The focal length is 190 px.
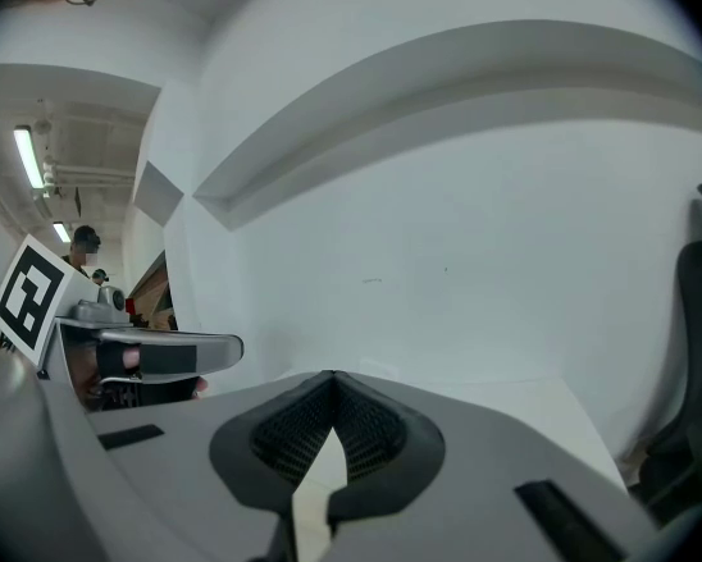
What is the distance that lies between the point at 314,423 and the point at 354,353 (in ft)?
1.521

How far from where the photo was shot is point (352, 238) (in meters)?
0.482

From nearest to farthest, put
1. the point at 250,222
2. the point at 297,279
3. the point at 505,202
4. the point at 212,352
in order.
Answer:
1. the point at 212,352
2. the point at 505,202
3. the point at 297,279
4. the point at 250,222

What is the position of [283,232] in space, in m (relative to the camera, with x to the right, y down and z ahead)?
(-0.213, -0.155, 0.581)

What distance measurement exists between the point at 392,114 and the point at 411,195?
0.219m

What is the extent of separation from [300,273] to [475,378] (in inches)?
21.46

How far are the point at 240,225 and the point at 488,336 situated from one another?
87.2cm

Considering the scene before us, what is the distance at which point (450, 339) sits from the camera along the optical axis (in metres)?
0.409

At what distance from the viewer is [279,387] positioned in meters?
0.090

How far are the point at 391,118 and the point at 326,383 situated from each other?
548mm

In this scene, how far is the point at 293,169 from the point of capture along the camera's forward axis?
52.8 cm

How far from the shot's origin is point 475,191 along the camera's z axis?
34.2cm

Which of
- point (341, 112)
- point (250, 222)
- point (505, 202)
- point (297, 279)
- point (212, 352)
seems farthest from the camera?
point (250, 222)

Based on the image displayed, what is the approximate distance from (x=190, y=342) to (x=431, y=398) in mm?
150

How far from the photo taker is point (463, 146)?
1.093ft

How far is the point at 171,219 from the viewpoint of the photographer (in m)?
0.645

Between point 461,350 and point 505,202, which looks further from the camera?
point 461,350

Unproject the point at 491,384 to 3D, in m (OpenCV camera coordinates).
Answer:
(0.326, 0.240, 0.368)

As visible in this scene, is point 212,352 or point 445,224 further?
point 445,224

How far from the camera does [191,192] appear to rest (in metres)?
0.563

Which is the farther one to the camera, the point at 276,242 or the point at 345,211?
the point at 276,242

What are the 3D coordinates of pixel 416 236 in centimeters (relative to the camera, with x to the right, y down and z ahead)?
(14.7, -9.8, 41.2)

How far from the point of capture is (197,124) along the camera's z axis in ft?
1.692
